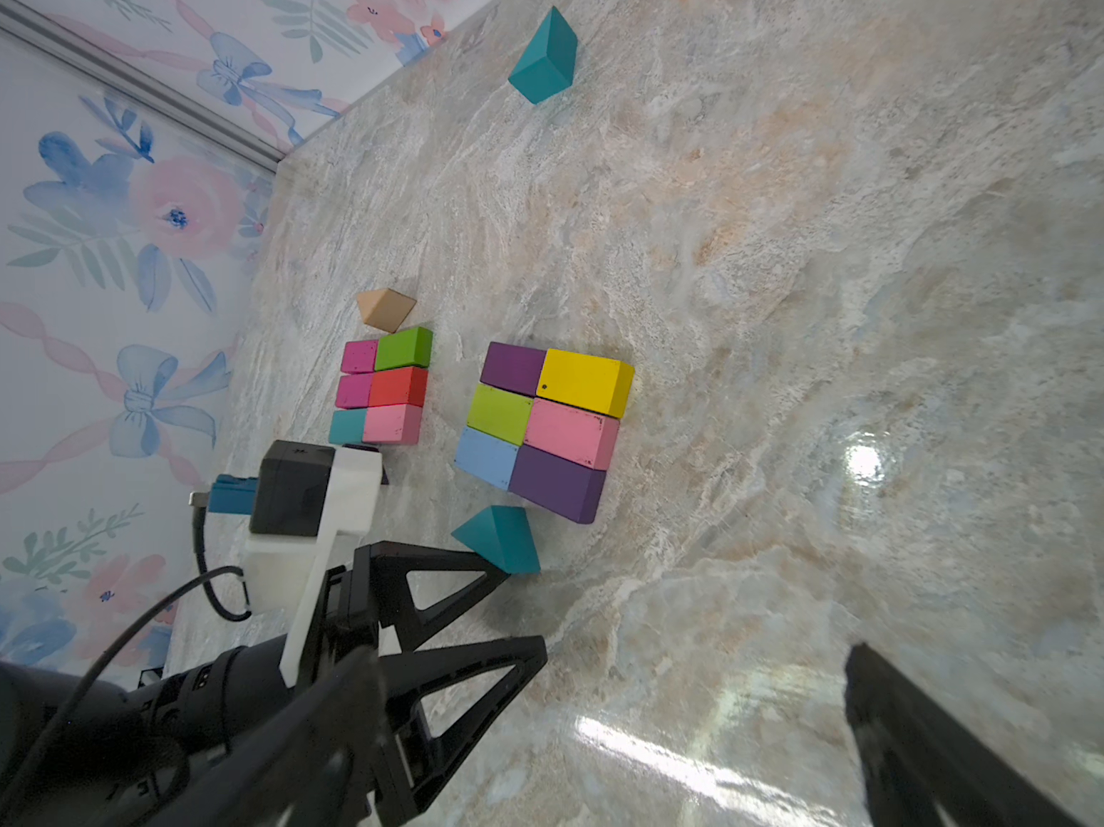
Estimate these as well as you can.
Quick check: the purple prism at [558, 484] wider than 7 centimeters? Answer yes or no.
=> No.
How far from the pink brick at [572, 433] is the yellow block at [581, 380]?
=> 3.1 centimeters.
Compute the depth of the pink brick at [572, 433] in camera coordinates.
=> 28.6 centimeters.
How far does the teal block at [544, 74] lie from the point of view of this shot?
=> 36.5 centimeters.
